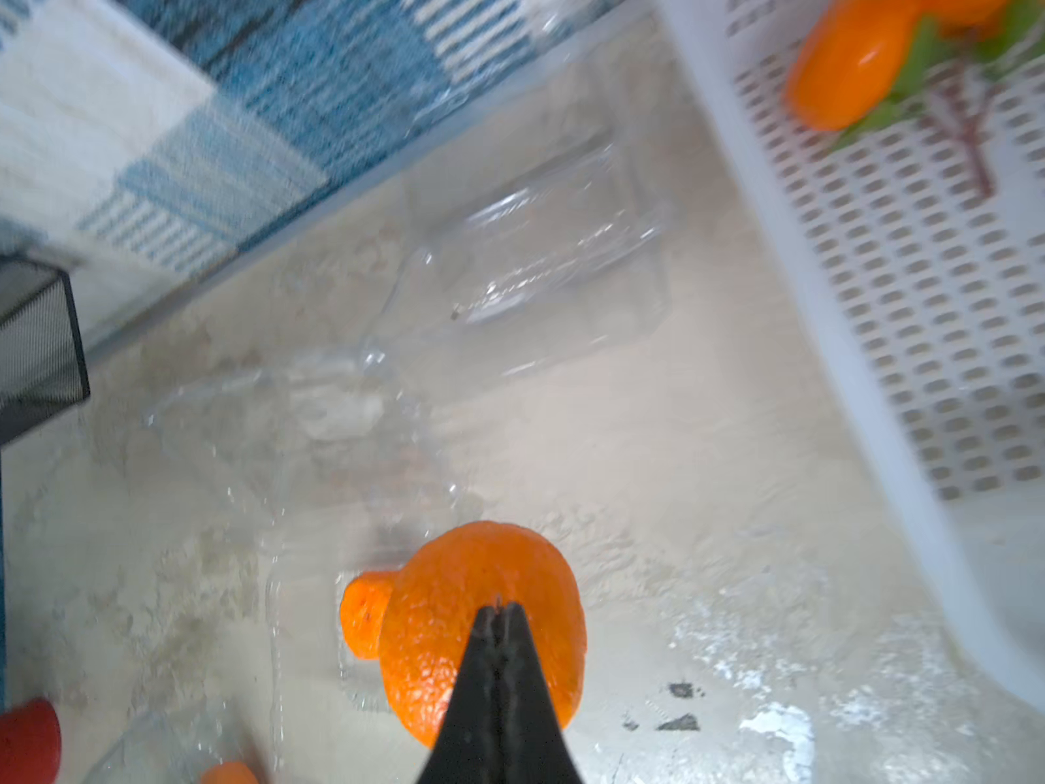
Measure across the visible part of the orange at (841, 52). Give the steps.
Real span: about 4.5 cm
Edges: (808, 36), (895, 79)
Span in the image = sqrt((895 - 808)^2 + (79 - 36)^2) = 97 px
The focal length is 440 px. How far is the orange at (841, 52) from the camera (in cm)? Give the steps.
Depth = focal length * real span / span in the image = 440 * 4.5 / 97 = 20.4 cm
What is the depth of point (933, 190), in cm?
23.5
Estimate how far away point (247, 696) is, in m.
0.37
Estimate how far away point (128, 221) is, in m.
0.40
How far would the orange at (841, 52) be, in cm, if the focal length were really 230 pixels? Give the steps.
Depth = focal length * real span / span in the image = 230 * 4.5 / 97 = 10.7 cm
